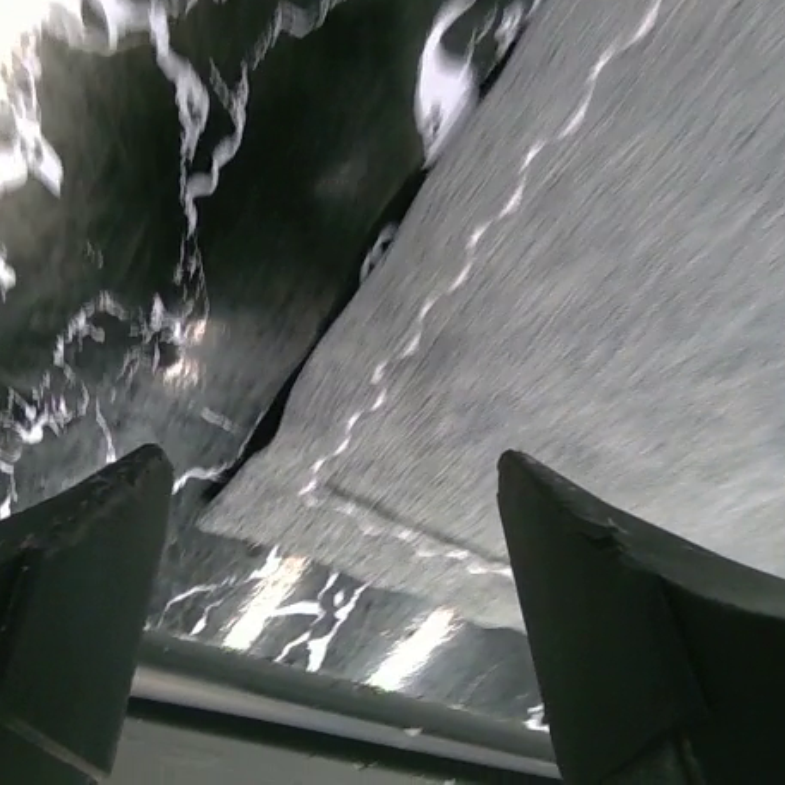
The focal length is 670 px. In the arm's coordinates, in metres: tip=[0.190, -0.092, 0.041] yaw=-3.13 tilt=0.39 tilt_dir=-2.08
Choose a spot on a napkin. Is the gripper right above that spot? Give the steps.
Napkin: pixel (636, 304)
Going straight down, the gripper lands at: (313, 387)
Error right in the picture ~ 0.090 m
Error up in the picture ~ 0.018 m
Picture right, in the arm's axes = (cos(yaw), sin(yaw)) = (cos(-3.13), sin(-3.13)) = (-1.000, -0.012)
Picture up, in the arm's axes = (-sin(yaw), cos(yaw)) = (0.012, -1.000)
Move = error right * picture right + error up * picture up = 0.090 * (-1.000, -0.012) + 0.018 * (0.012, -1.000) = (-0.090, -0.019) m
New position = tip + move = (0.190, -0.092) + (-0.090, -0.019) = (0.100, -0.111) m
Length of the move = sqrt((-0.090)**2 + (-0.019)**2) = 0.092 m
Lined up (within 0.02 m)? 0.092 >= 0.02, so no
